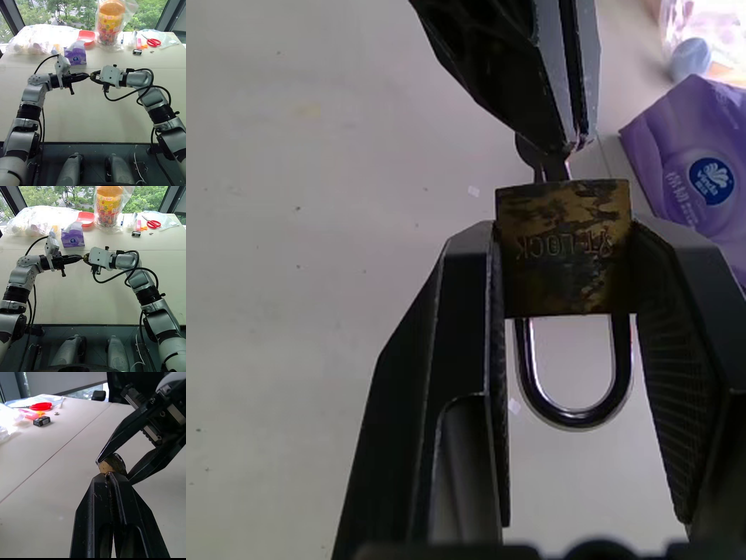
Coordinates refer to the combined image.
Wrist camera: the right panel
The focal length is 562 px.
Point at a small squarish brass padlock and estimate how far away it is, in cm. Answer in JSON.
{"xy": [565, 245], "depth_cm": 9.5}
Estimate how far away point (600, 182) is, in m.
0.098
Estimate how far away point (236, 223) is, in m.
0.180
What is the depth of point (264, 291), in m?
0.175
